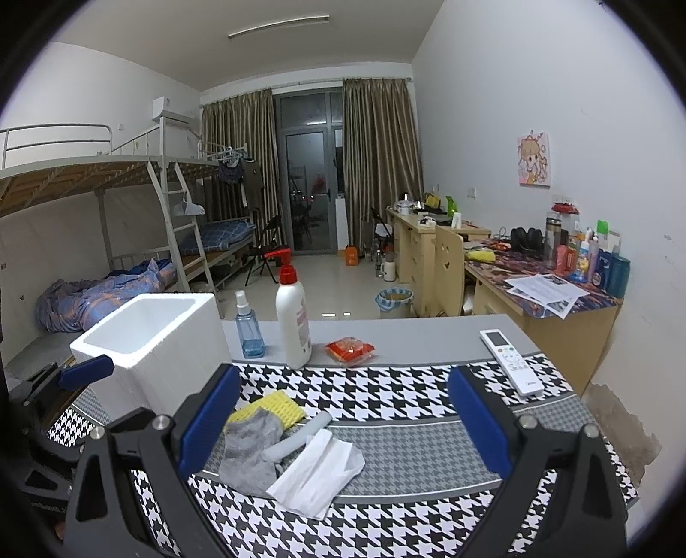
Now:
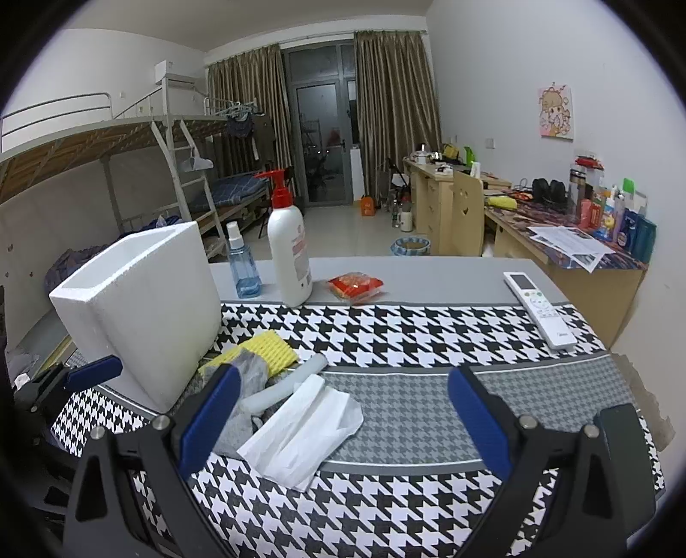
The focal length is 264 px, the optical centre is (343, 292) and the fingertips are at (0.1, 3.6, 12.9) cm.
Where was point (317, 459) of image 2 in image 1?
[331, 494]
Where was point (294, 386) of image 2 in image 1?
[306, 438]
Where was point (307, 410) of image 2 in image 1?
[320, 457]
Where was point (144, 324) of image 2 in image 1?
[175, 386]
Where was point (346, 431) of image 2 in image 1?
[352, 471]
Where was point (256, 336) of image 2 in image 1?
[267, 396]
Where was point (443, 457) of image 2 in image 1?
[430, 488]
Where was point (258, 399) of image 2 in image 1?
[277, 449]
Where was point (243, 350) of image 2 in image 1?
[260, 408]
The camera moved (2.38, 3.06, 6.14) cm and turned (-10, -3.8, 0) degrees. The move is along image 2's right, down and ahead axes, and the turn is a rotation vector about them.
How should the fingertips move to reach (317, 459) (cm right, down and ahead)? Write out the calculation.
In image 1: (331, 494)
Lens distortion: significant, but it mostly cancels in the depth
With the camera's turn undone = (331, 494) rotated by (10, 3.8, 0) degrees = (349, 429)
Parallax in x = 349 - 317 = 32 px
Pixels from centre = 349 - 343 = 6 px
Depth = (focal length × move right - pixels from centre × move ahead) / parallax = (264 × 2.38 - 6 × 6.14) / 32 = (628.32 - 36.84) / 32 = 591.48 / 32 = 18.5 cm
Right of the camera ≈ -2.2 cm
Down from the camera ≈ 13.8 cm
Offset = (right, down, depth) - fingertips = (-2.2, 13.8, 18.5) - (0.1, 3.6, 12.9) = (-2.3, 10.2, 5.6) cm
Between the fingers? no
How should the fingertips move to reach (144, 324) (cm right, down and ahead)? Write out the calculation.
In image 1: (175, 386)
Lens distortion: too large to triangulate
Estimated depth ≈ 20.5 cm
Right of the camera ≈ -19.8 cm
Down from the camera ≈ 3.2 cm
Offset = (right, down, depth) - fingertips = (-19.8, 3.2, 20.5) - (0.1, 3.6, 12.9) = (-19.9, -0.4, 7.6) cm
Between the fingers? no
